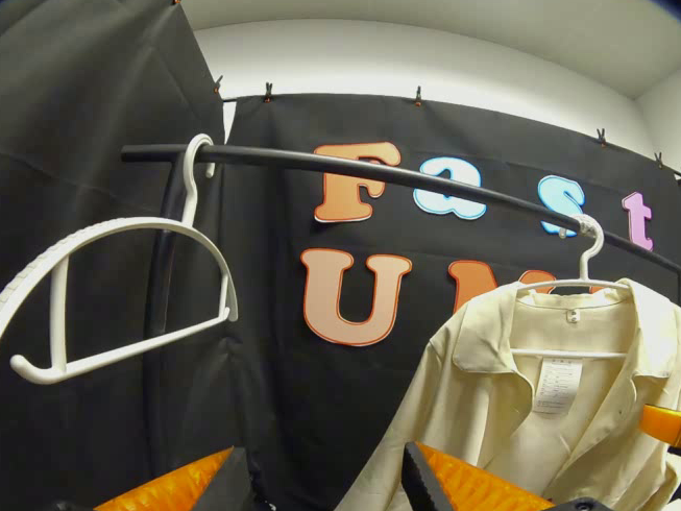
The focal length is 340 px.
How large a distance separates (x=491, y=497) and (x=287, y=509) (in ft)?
4.26

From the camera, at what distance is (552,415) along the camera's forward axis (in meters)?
0.30

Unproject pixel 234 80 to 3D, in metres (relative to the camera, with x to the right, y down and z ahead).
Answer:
(-0.462, -0.928, 1.278)

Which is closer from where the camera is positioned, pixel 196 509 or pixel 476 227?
pixel 196 509

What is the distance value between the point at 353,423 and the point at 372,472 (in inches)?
23.40

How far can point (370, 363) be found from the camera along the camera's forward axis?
0.95 meters

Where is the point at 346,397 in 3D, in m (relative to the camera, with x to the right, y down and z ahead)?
(0.023, 0.494, 0.939)

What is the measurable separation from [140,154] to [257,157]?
0.11m

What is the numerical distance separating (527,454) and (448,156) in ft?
3.40

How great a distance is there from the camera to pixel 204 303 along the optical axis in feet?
3.04

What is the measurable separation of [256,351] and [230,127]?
945 mm

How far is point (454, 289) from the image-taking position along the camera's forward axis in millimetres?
947

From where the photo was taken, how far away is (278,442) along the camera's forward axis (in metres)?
0.97

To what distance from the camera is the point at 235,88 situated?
50.28 inches

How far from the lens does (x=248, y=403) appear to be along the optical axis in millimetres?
923

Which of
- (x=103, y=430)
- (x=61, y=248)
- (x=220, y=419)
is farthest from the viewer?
(x=220, y=419)

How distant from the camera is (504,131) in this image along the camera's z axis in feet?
3.73

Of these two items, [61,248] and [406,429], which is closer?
[61,248]

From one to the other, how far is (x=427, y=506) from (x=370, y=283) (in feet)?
2.92

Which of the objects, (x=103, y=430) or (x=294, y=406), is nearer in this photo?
(x=103, y=430)

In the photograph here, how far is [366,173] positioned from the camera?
11.91 inches

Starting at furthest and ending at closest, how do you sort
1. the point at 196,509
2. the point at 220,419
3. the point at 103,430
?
the point at 220,419
the point at 103,430
the point at 196,509

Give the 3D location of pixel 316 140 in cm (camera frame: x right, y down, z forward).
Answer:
(-8.2, -48.0, 114.9)
